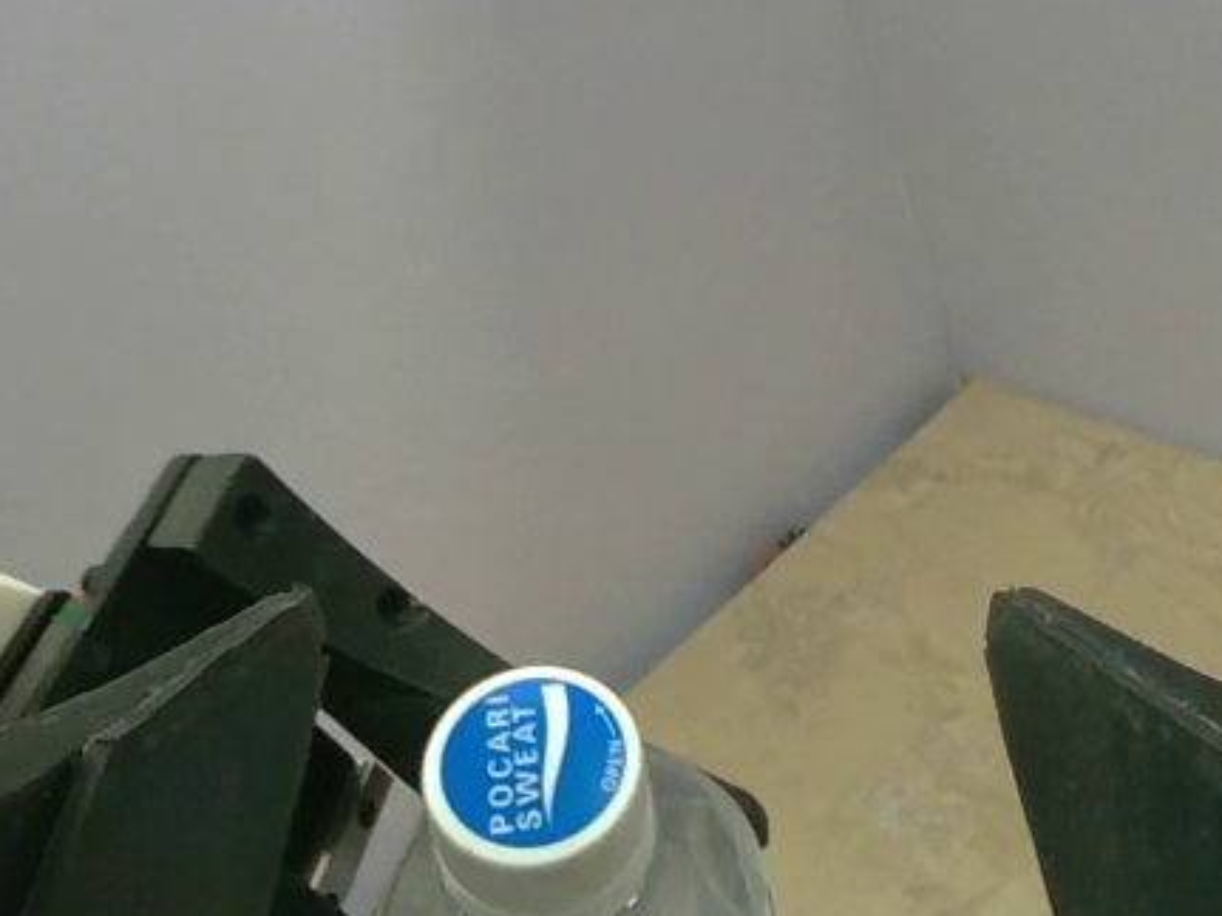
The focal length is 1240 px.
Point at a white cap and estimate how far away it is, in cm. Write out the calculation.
Pixel: (540, 798)
Endpoints: (431, 825), (646, 789)
Apparent size = sqrt((646 - 431)^2 + (825 - 789)^2) = 218 px
Actual size: about 2.8 cm
Depth = focal length * actual size / apparent size = 1240 * 2.8 / 218 = 15.9 cm
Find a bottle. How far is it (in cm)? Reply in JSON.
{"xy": [579, 877], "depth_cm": 15.7}
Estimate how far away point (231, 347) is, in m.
0.706
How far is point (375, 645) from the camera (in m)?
0.223
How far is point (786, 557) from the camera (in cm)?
94.3
